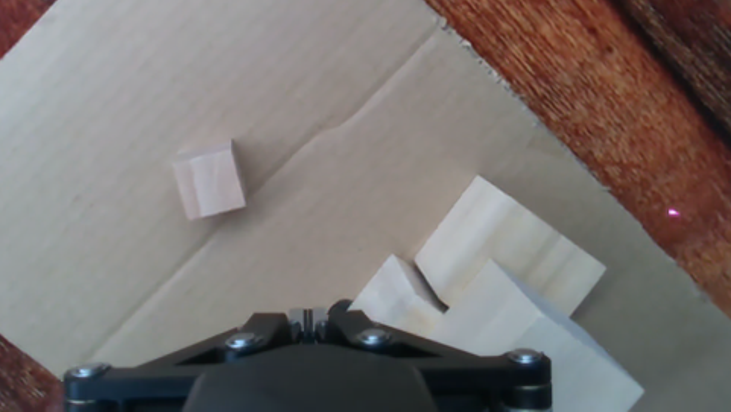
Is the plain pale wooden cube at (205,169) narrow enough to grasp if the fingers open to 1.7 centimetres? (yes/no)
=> no
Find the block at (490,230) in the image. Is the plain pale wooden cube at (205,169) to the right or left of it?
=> left
